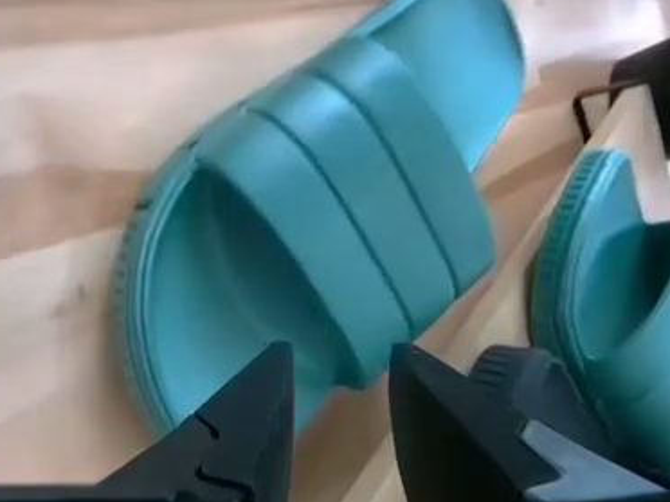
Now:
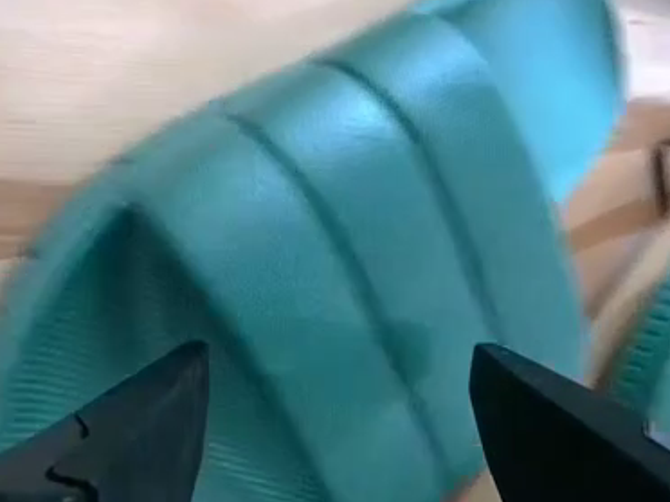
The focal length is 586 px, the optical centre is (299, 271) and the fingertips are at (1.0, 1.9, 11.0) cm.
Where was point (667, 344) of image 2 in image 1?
[564, 247]
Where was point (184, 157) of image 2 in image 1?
[229, 135]
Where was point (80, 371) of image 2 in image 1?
[181, 277]
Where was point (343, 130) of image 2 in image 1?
[322, 114]
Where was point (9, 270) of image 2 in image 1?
[136, 222]
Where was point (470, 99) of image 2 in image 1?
[395, 90]
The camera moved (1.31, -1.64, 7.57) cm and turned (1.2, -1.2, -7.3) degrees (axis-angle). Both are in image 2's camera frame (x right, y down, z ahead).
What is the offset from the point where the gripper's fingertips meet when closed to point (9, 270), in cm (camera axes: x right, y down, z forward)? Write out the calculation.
Match in image 1: (136, 222)
Lens distortion: small
Without the rotation = (136, 222) rotated by (-1.2, 1.2, 7.3) degrees = (156, 215)
Parallax in x = 156 - 9 = 147 px
Pixels from centre = 156 - 299 = -143 px
Depth = (focal length * move right - pixels from centre * move ahead) / parallax = (586 * 1.31 - (-143) * 7.57) / 147 = (767.66 - (-1082.51)) / 147 = 1850.17 / 147 = 12.6 cm
Right of the camera = (x - centre x) * depth / focal length = (9 - 299) * 12.6 / 586 = -6.2 cm
Down from the camera = (y - centre y) * depth / focal length = (270 - 271) * 12.6 / 586 = 0.0 cm
From the fingertips = (right, down, depth) - fingertips = (-6.2, 0.0, 12.6) - (1.0, 1.9, 11.0) = (-7.2, -1.9, 1.6) cm
Would closing now pinch that exact spot? no
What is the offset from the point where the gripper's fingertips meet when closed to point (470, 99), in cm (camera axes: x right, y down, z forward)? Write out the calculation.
Match in image 1: (395, 90)
Lens distortion: too large to triangulate
Estimated depth ~ 11.3 cm
Right of the camera = (x - centre x) * depth / focal length = (470 - 299) * 11.3 / 586 = 3.3 cm
Down from the camera = (y - centre y) * depth / focal length = (99 - 271) * 11.3 / 586 = -3.3 cm
From the fingertips = (right, down, depth) - fingertips = (3.3, -3.3, 11.3) - (1.0, 1.9, 11.0) = (2.3, -5.2, 0.3) cm
Would closing now pinch that exact spot? no
